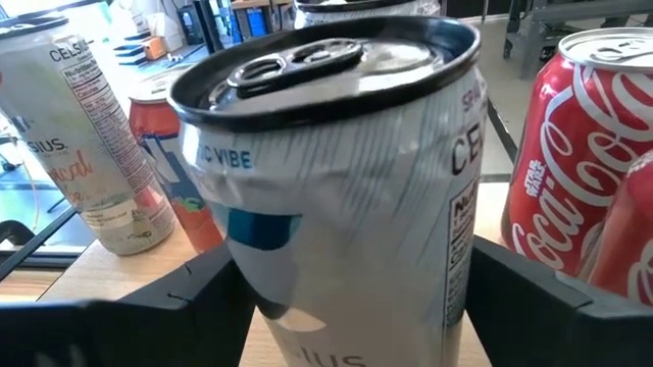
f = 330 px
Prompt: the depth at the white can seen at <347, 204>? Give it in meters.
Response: 0.054m

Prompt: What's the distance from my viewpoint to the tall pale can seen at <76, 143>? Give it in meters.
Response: 0.190m

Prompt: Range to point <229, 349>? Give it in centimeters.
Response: 7.5cm

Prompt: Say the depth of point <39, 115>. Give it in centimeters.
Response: 17.6cm

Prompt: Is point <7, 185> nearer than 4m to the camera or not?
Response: Yep

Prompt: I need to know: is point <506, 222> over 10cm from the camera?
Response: Yep

